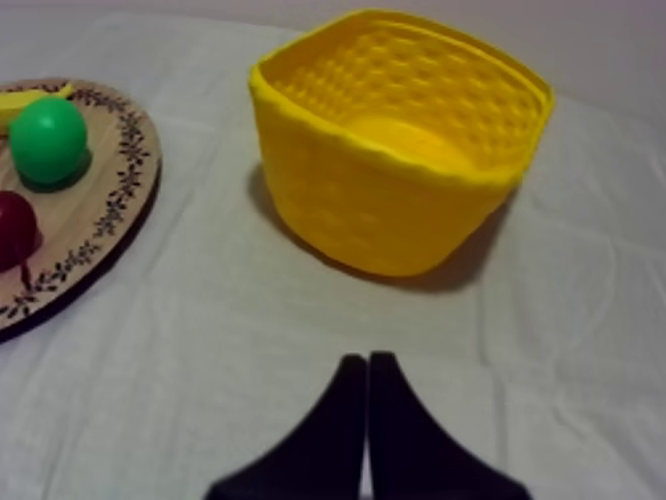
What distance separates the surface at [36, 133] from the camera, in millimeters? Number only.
318
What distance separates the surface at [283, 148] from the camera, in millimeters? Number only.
296
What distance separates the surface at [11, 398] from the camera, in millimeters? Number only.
241
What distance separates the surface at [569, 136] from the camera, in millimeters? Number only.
521
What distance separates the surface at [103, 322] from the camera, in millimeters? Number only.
285
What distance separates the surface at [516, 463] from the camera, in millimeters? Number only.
262
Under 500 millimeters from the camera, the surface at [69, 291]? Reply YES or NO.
YES
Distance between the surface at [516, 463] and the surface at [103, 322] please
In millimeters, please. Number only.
254
